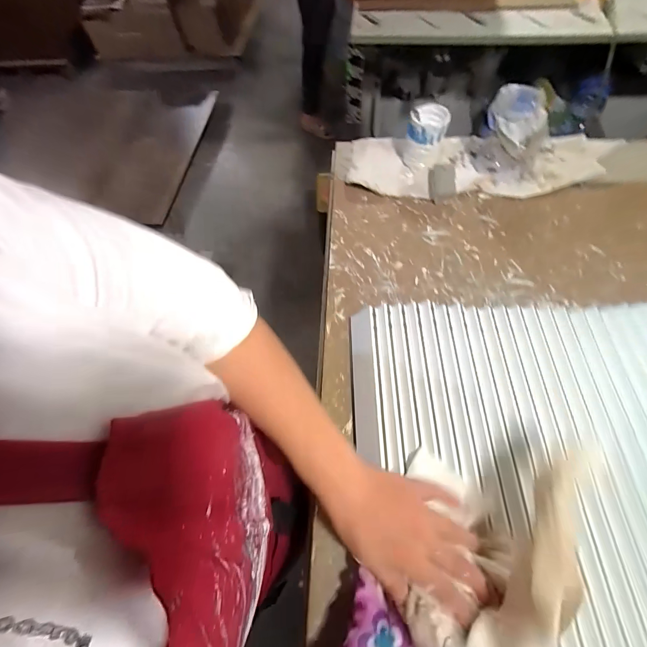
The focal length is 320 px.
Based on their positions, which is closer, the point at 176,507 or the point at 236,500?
the point at 176,507

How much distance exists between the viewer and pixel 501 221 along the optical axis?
543mm

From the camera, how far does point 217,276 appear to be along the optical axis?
268mm

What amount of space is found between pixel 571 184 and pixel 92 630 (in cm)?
78.5

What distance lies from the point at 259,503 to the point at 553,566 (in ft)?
0.755

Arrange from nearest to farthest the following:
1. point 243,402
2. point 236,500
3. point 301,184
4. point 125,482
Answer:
point 125,482 → point 236,500 → point 243,402 → point 301,184

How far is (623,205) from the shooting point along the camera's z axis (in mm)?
534

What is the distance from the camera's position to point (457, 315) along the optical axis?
16.79 inches

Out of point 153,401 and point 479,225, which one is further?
point 479,225

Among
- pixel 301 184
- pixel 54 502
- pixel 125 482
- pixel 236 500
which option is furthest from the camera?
pixel 301 184

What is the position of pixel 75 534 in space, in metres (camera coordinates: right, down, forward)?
(-0.105, 0.089, 0.136)

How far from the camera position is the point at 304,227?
1741 mm

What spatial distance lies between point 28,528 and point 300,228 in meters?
1.726

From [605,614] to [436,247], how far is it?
1.523 ft

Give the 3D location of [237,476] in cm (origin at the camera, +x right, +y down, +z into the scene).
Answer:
(-6.5, 11.5, 24.2)

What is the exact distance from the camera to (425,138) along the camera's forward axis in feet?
1.819

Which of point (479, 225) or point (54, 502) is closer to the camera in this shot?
point (54, 502)

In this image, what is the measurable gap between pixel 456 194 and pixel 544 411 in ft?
1.258

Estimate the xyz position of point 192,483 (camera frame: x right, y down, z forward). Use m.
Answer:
(-0.078, 0.095, 0.191)

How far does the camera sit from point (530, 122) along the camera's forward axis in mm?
504

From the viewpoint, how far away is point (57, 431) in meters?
0.135

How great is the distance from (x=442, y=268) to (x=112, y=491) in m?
0.486

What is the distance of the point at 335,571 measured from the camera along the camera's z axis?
340mm
